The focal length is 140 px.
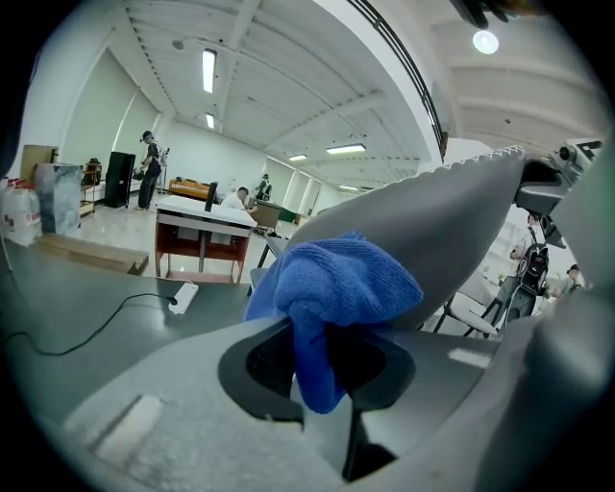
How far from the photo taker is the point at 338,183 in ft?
18.784

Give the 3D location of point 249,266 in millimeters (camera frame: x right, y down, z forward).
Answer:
(-841, 318, 1936)

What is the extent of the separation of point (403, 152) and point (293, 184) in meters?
3.835

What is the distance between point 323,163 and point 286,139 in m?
1.703

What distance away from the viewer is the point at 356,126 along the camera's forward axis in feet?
7.834

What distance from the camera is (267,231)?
11.315 feet

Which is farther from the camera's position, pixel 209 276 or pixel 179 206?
pixel 209 276

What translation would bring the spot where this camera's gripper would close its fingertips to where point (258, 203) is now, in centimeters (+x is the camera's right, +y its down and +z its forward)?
(-126.5, -106.5, 332.9)

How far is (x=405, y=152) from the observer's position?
97.67 inches

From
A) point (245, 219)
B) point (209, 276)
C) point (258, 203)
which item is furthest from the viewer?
point (258, 203)

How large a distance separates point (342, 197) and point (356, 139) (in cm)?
320.0

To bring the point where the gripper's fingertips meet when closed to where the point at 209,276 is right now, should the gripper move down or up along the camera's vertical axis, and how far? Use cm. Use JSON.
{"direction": "down", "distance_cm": 23.4}

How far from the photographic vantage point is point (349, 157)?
12.992 ft

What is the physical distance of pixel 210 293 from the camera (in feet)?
2.529

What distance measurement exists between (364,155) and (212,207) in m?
4.005

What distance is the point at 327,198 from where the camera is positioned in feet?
19.083

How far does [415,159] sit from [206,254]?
397.3cm

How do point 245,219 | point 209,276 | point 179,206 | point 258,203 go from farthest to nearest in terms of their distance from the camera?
1. point 258,203
2. point 209,276
3. point 245,219
4. point 179,206

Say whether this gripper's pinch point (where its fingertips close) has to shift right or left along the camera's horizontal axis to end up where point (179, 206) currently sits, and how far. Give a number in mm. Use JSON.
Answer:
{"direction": "left", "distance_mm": 728}

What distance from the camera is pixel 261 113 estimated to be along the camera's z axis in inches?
110.39

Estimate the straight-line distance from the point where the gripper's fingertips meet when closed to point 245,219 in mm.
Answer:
909

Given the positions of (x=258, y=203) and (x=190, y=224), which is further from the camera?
(x=258, y=203)

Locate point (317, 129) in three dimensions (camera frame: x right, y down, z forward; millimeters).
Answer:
(190, -2772, 2987)

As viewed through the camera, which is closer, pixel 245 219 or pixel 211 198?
pixel 211 198

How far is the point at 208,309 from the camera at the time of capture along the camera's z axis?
2.152ft

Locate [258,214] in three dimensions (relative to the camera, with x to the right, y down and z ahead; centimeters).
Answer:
(-127.9, -73.8, 353.1)

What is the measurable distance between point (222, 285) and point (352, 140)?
3.822 metres
